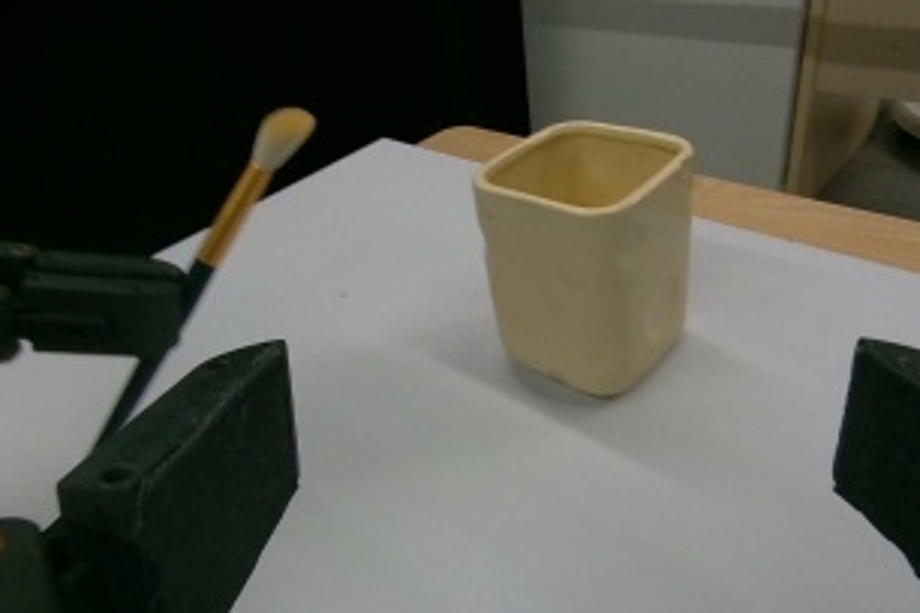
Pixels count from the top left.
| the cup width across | 94 millimeters |
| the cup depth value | 287 millimeters |
